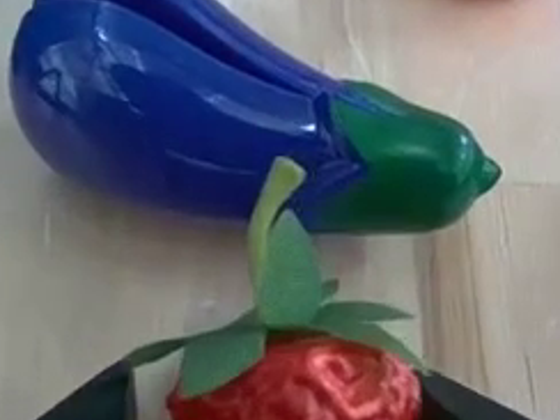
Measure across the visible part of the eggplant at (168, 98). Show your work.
True size: about 6.6 cm
Edge pixels: (22, 20), (419, 232)
Apparent size = sqrt((419 - 22)^2 + (232 - 20)^2) = 450 px
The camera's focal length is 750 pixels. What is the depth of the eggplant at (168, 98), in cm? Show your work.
Distance = focal length * true size / apparent size = 750 * 6.6 / 450 = 11.0 cm
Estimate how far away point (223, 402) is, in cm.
9.2
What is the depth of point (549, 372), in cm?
11.9
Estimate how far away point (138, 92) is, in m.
0.106
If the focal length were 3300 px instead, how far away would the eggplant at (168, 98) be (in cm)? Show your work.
Distance = focal length * true size / apparent size = 3300 * 6.6 / 450 = 48.4 cm
